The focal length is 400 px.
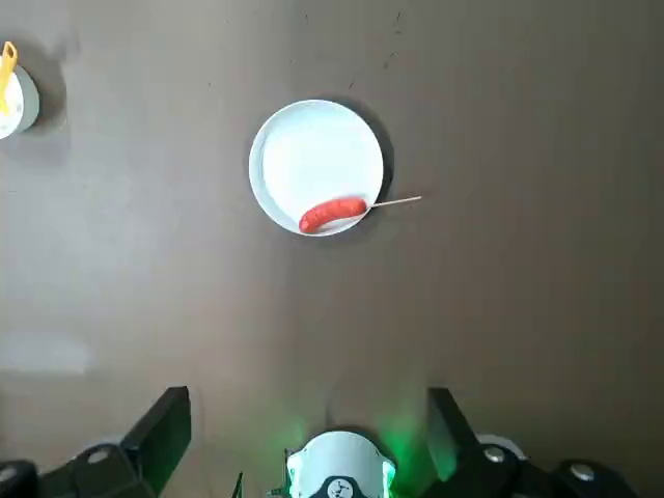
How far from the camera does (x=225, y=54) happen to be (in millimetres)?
530

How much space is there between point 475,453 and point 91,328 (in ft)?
2.319

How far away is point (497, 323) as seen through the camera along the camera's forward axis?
0.619 metres

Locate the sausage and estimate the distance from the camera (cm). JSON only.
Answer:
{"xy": [332, 214], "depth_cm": 55.4}

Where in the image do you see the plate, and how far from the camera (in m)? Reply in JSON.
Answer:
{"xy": [280, 145], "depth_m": 0.555}

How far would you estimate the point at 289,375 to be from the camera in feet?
2.165

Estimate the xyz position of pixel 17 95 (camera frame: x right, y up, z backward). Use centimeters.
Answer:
(-41.6, 20.4, -52.5)

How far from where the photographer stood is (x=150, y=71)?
54.0 centimetres

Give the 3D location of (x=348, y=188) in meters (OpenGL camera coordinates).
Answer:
(0.021, 0.088, -0.567)

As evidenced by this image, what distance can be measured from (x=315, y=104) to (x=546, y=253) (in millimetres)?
393

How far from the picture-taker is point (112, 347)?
2.170 ft

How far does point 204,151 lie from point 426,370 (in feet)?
1.568

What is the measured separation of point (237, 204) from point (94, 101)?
24.0 cm

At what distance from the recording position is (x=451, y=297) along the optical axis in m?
0.611

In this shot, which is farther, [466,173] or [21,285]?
[21,285]

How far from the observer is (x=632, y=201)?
559mm

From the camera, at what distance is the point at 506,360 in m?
0.636

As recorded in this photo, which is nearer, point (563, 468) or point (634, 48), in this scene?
point (563, 468)

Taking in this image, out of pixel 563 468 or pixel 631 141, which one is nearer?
pixel 563 468
